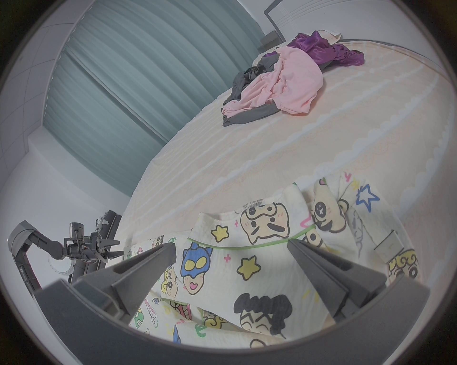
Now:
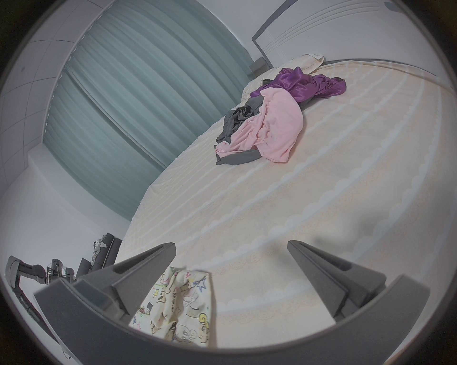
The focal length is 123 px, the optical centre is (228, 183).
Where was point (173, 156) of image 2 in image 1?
[176, 130]
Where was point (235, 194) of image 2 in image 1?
[245, 149]
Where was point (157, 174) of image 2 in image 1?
[159, 148]
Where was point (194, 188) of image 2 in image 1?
[197, 152]
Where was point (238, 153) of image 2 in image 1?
[248, 110]
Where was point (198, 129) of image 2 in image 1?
[203, 102]
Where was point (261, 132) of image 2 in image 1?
[276, 87]
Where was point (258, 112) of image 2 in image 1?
[272, 69]
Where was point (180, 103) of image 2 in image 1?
[184, 74]
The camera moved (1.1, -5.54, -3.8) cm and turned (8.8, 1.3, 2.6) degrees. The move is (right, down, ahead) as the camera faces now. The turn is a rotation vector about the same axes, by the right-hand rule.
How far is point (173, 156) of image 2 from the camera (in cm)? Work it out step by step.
Same point in image 1: (176, 130)
Lens distortion: too large to triangulate
Depth ≈ 154.0 cm
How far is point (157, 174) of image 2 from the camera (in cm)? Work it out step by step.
Same point in image 1: (159, 148)
Lens distortion: too large to triangulate
Depth ≈ 162.1 cm
